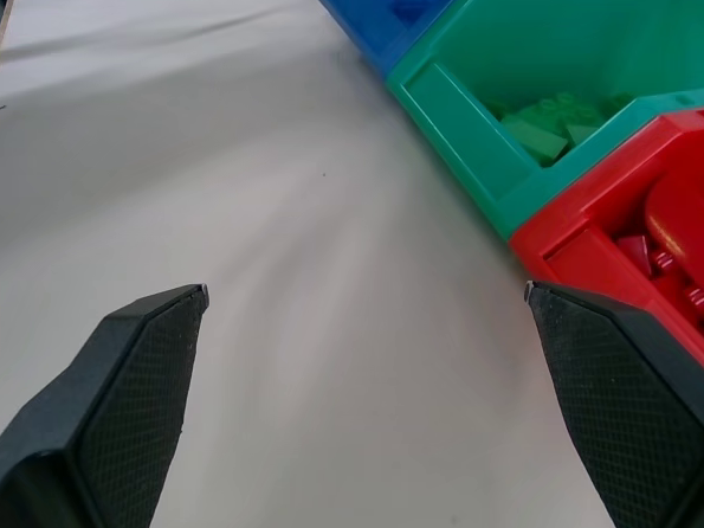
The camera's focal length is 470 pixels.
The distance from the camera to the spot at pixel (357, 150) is 0.26 m.
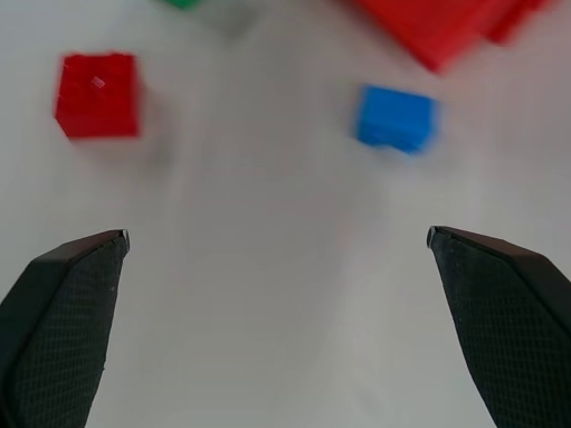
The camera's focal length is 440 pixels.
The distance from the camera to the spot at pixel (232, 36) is 0.24 m.
